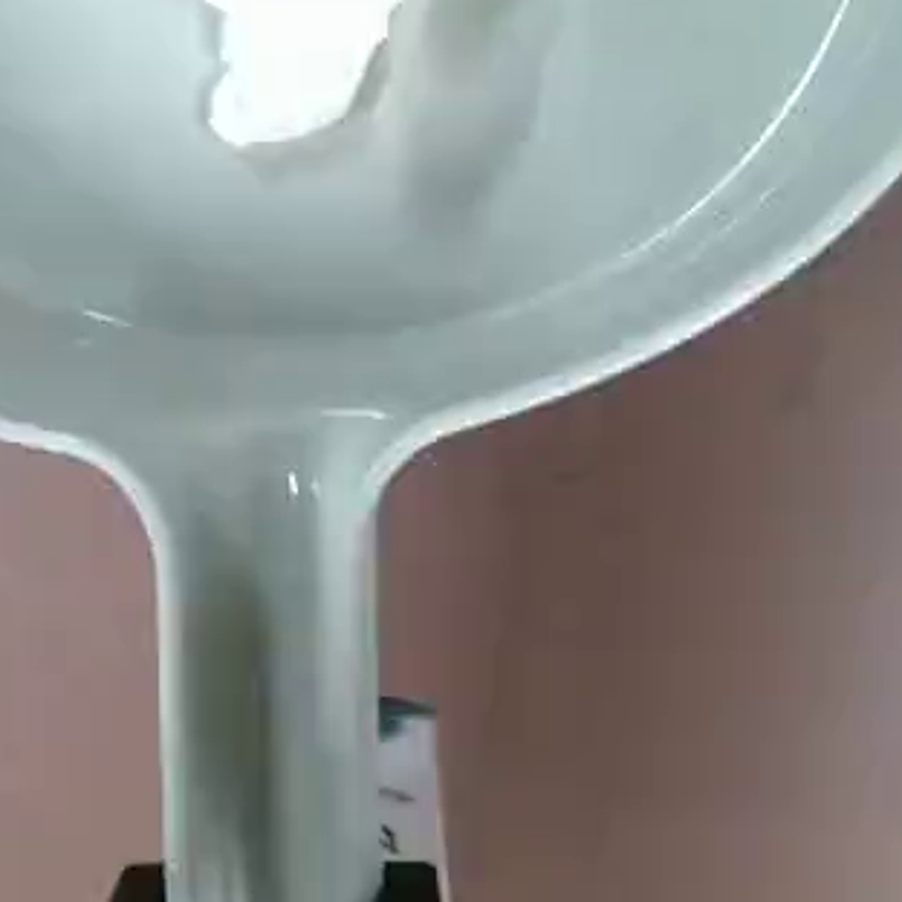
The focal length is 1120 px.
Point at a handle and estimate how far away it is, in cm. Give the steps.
Position in the image: (264, 524)
Edge pixels: (166, 813), (374, 813)
Apparent size = 374 - 166 = 208 px
Real size ≈ 2.7 cm
Depth = focal length · real size / apparent size = 1120 · 2.7 / 208 = 14.5 cm
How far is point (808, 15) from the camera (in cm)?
18.4
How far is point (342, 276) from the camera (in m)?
0.207
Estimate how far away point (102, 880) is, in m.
0.414
